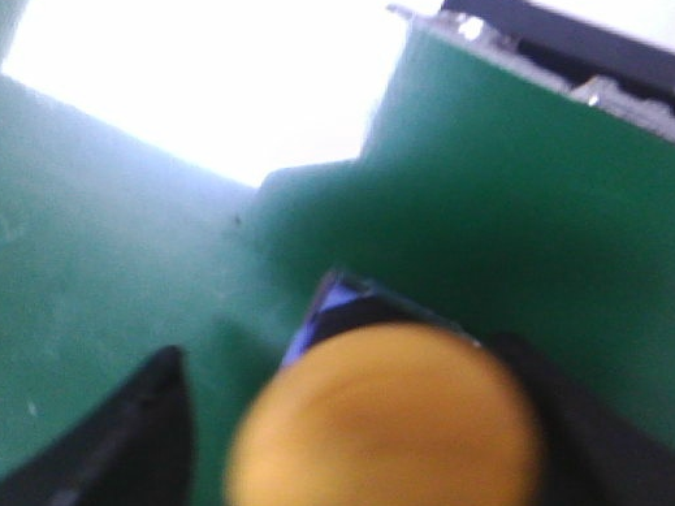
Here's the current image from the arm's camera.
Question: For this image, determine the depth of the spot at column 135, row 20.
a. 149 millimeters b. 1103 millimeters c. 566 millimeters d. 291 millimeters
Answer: a

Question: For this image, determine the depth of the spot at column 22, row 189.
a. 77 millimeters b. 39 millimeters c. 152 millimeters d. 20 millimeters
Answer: c

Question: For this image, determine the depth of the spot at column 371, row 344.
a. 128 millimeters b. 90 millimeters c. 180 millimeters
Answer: b

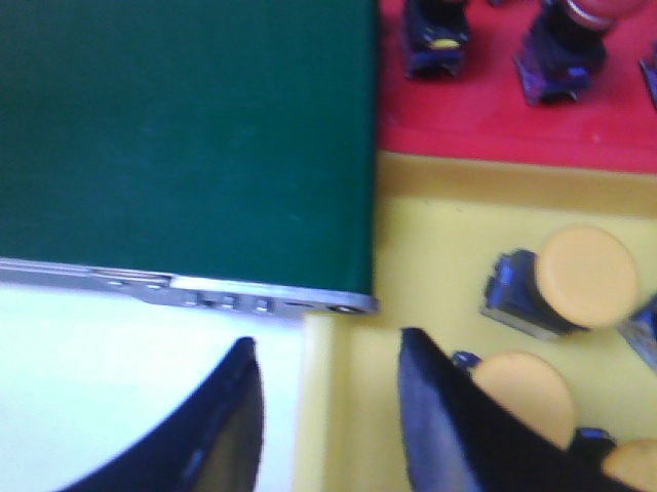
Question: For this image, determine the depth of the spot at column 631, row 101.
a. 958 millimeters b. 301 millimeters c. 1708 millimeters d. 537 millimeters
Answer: b

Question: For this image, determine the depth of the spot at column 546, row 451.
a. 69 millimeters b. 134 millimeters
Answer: a

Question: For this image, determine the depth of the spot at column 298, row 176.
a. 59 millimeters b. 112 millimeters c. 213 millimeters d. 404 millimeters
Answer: c

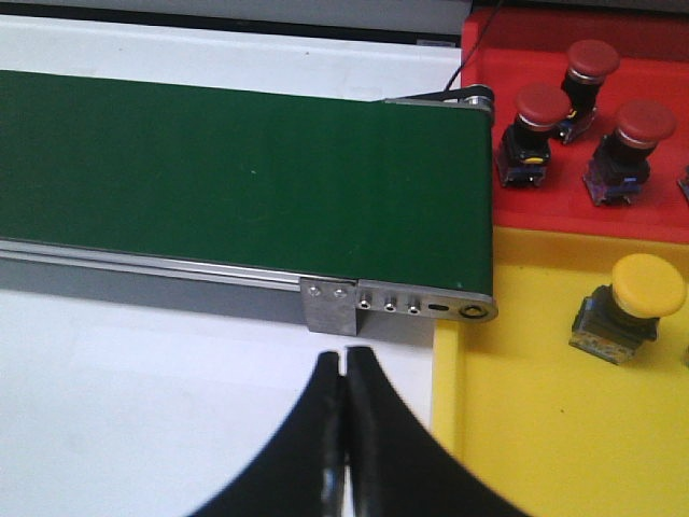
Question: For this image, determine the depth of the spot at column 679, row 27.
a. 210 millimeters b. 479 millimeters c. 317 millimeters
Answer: b

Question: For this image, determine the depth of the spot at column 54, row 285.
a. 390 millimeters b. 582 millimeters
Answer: a

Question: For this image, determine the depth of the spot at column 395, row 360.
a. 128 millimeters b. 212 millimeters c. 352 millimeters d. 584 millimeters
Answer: c

